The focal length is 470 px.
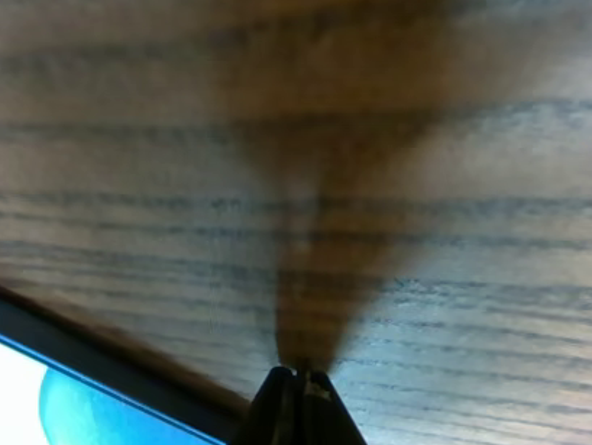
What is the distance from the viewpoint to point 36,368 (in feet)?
0.32

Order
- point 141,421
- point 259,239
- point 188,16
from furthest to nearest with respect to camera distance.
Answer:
1. point 141,421
2. point 259,239
3. point 188,16

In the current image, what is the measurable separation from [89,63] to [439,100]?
0.152ft

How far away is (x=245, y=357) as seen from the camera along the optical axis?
0.10 m

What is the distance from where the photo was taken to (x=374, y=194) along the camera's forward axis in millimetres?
69

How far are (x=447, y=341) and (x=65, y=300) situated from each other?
75mm

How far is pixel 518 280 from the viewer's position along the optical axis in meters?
0.07

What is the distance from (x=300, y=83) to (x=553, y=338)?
6.2cm

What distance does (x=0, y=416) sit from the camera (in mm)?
112

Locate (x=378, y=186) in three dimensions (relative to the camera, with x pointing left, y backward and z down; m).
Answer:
(-0.012, -0.068, -0.005)

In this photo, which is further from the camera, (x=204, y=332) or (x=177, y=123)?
(x=204, y=332)

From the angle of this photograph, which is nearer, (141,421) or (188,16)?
(188,16)

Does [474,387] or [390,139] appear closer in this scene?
[390,139]

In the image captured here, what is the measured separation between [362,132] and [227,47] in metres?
0.02

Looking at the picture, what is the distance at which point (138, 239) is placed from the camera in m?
0.08

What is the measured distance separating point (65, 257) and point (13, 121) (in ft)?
0.09

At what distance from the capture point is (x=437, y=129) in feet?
0.20

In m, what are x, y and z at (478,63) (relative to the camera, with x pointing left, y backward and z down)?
(-0.022, -0.056, -0.019)

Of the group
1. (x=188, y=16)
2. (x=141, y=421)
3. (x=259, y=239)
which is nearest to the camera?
(x=188, y=16)

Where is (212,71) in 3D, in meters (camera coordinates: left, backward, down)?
(0.011, -0.061, -0.020)

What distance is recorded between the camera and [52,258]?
88 mm

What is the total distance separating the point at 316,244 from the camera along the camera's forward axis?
0.08 metres

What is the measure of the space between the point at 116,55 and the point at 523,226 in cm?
6.2
